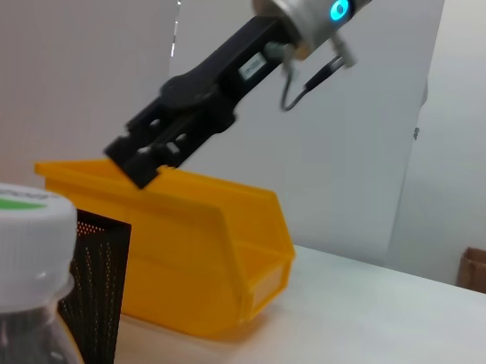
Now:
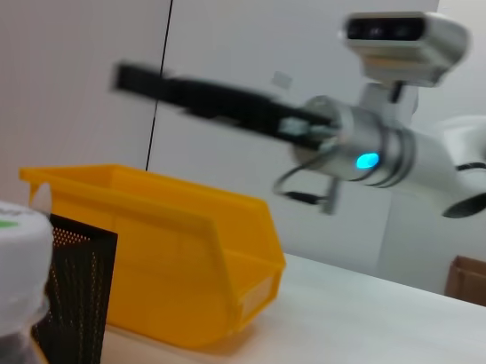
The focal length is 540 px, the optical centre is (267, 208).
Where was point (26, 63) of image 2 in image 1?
[38, 60]
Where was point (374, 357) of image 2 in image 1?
[383, 345]
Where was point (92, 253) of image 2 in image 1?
[107, 243]
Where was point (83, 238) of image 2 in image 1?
[97, 229]
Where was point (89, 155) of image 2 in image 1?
[101, 150]
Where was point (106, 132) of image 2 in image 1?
[117, 127]
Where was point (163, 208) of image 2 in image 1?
[175, 199]
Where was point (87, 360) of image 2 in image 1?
[103, 348]
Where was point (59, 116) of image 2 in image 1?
[72, 112]
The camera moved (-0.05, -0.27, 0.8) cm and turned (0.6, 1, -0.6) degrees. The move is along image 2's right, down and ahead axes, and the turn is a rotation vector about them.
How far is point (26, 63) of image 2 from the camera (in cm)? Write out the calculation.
In image 1: (38, 60)
Lens distortion: small
With the camera's turn undone = (38, 60) rotated by (-0.6, -1, 0.6) degrees = (29, 63)
Disparity in x = 29 - 26 = 3 px, too small to triangulate
Estimated depth ≈ 59.6 cm
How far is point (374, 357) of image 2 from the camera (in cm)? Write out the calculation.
In image 1: (383, 345)
Lens distortion: small
With the camera's turn undone = (383, 345) rotated by (-0.6, -1, 0.6) degrees = (372, 352)
Disparity in y = 352 - 357 = -5 px, too small to triangulate
Estimated depth ≈ 52.3 cm
